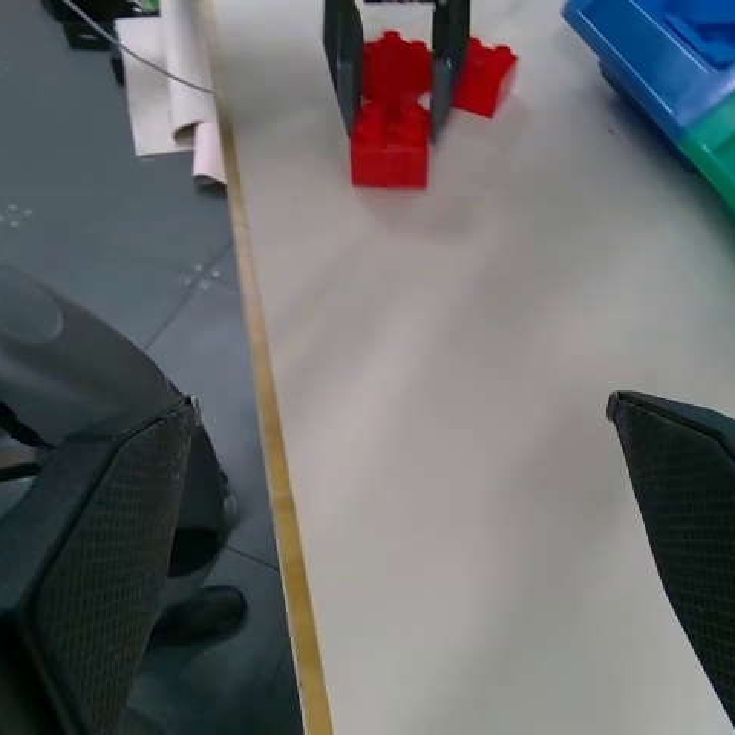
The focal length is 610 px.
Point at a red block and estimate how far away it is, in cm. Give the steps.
Pixel: (389, 144)
Opposite edges: (390, 106), (390, 187)
Span in the image = 187 - 106 = 81 px
Physical span ≈ 3.6 cm
Distance = focal length * physical span / span in the image = 610 * 3.6 / 81 = 27.1 cm
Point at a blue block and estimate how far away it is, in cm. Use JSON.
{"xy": [679, 54], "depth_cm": 25.5}
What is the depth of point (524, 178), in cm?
28.3
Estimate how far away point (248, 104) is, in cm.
29.7
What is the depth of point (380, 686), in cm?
15.6
